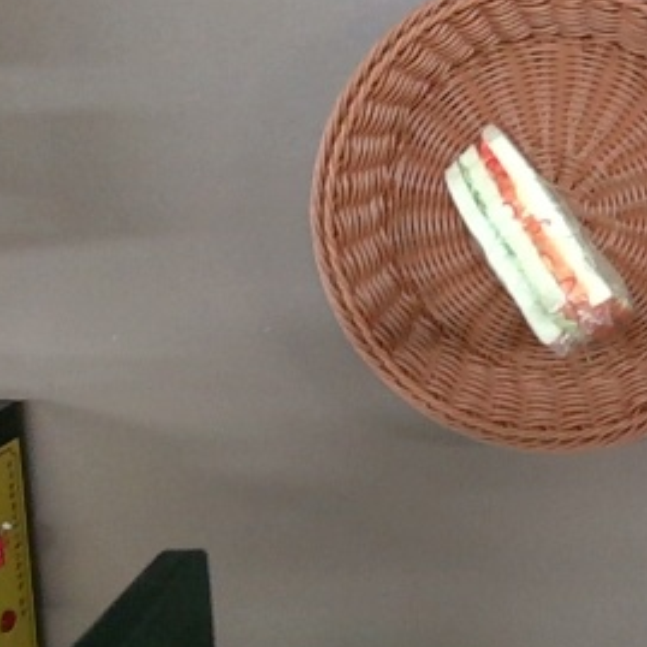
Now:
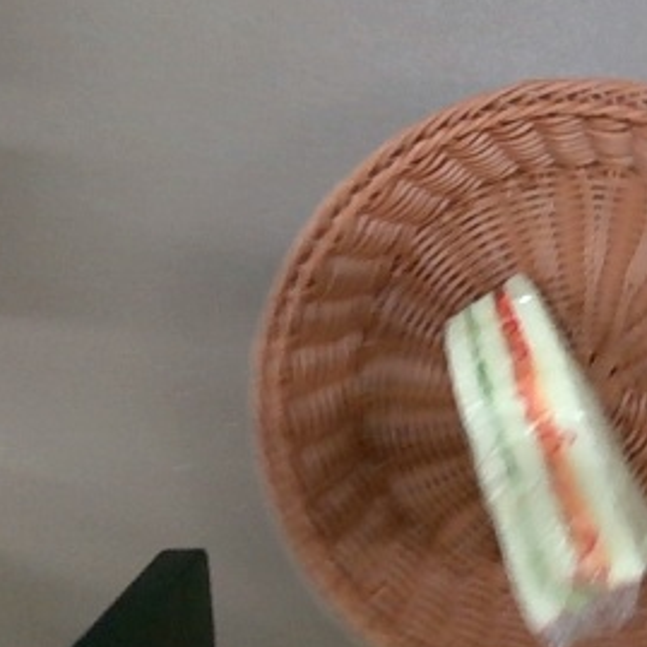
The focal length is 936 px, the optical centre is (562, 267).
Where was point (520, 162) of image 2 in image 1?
[475, 44]
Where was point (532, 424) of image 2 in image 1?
[519, 220]
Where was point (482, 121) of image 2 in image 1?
[441, 14]
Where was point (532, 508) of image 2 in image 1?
[528, 271]
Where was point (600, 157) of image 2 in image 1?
[533, 29]
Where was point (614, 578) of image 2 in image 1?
[592, 300]
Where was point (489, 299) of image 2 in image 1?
[472, 148]
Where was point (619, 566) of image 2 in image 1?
[594, 293]
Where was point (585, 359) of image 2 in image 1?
[551, 179]
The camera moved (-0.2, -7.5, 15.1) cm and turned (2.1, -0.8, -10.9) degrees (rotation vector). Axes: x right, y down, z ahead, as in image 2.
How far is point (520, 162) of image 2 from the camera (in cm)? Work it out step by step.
Same point in image 1: (475, 44)
Lens distortion: small
Without the rotation = (475, 44) rotated by (-2.1, 0.8, 10.9) degrees = (529, 69)
Shift in y = 69 - 162 = -93 px
Pixels from centre = 69 - 267 = -198 px
Depth = (focal length * move down - pixels from centre * move ahead) / shift = (936 * (-7.5) - (-198) * 15.1) / (-93) = (-7020 - (-2989.8)) / (-93) = -4030.2 / (-93) = 43.3 cm
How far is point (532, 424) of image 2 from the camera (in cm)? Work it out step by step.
Same point in image 1: (519, 220)
Lens distortion: small
Without the rotation = (519, 220) rotated by (-2.1, 0.8, 10.9) degrees = (538, 248)
Shift in y = 248 - 424 = -176 px
Pixels from centre = 248 - 267 = -19 px
Depth = (focal length * move down - pixels from centre * move ahead) / shift = (936 * (-7.5) - (-19) * 15.1) / (-176) = (-7020 - (-286.9)) / (-176) = -6733.1 / (-176) = 38.3 cm
